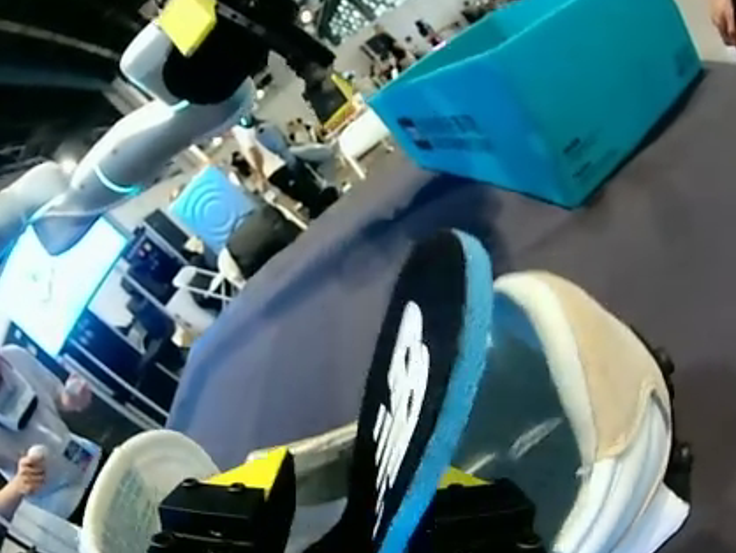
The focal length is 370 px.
Which is nearest the camera out of the point at [141, 411] and the point at [500, 129]?
[1] the point at [500, 129]
[2] the point at [141, 411]
Answer:
1
Which is nearest the camera out of the point at [155, 368] and the point at [208, 115]?
[1] the point at [155, 368]
[2] the point at [208, 115]
Answer:
2
Which is nearest the camera out of the point at [175, 541] and the point at [544, 236]?
[1] the point at [175, 541]
[2] the point at [544, 236]
Answer:
1
Give the depth of the point at [111, 298] relative to the camera.
[1] 301.6 cm
[2] 643.9 cm
Answer:
1
